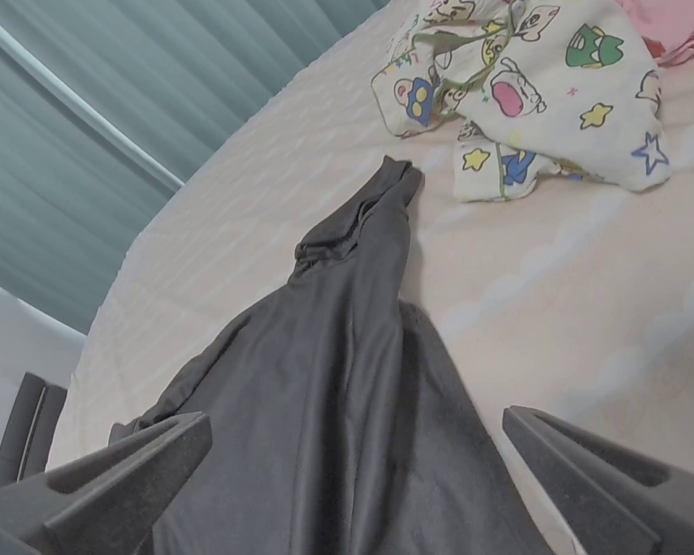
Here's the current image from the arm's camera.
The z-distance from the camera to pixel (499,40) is 220 millimetres.
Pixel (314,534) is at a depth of 158 millimetres.
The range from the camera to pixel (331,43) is 1206 millimetres.
